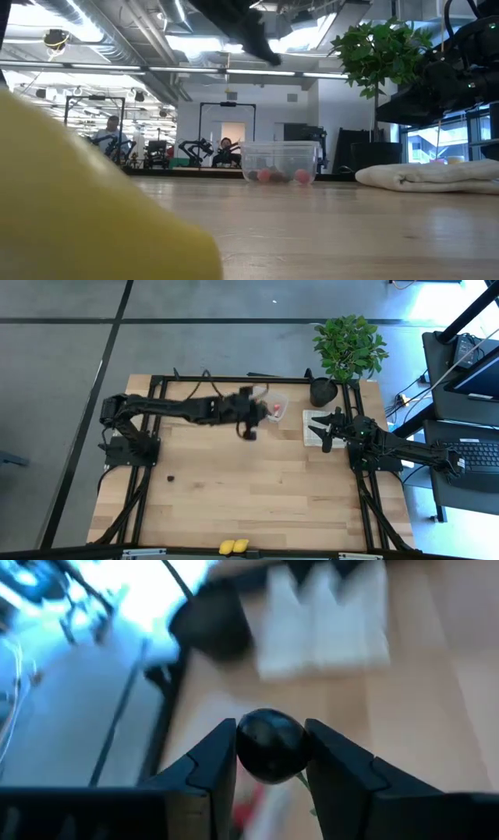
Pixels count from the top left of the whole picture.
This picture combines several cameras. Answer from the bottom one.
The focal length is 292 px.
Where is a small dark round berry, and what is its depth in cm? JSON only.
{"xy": [270, 747], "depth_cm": 9.2}
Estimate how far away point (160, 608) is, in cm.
235.8
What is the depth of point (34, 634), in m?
3.306
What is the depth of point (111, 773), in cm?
163.1
